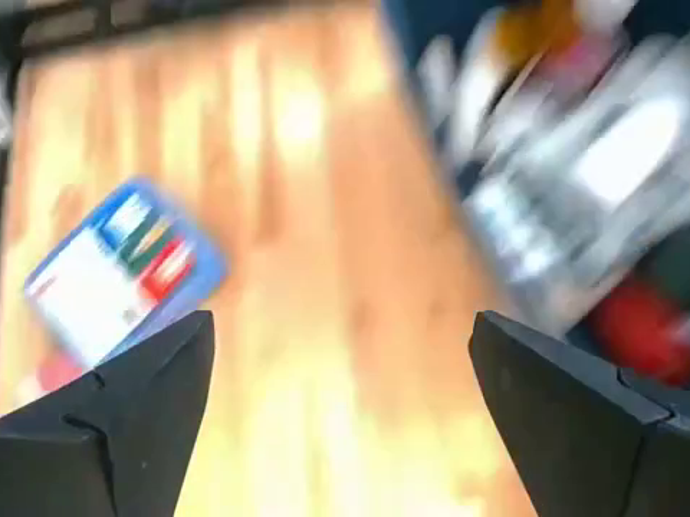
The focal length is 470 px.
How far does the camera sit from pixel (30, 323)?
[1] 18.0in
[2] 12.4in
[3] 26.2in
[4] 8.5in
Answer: [1]
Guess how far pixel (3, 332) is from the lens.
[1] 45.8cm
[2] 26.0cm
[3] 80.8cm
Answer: [1]
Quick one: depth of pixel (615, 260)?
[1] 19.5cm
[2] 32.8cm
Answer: [2]
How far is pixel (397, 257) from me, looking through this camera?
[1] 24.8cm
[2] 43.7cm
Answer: [2]
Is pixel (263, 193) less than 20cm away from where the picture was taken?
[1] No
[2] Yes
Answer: [1]
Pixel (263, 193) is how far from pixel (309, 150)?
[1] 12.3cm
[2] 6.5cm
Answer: [2]
